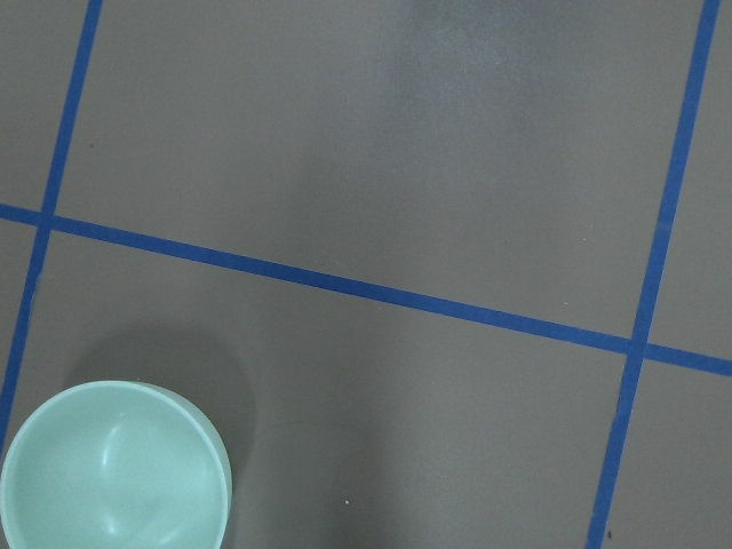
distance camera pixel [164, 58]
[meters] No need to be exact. ~0.36 meters
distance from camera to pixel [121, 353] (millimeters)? ~357 millimeters
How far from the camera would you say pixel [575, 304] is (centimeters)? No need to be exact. ~34 centimeters
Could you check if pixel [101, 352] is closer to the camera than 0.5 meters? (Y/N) Y
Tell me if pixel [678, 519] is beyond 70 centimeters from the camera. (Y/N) N
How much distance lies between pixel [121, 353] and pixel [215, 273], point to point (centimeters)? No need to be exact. ~8 centimeters
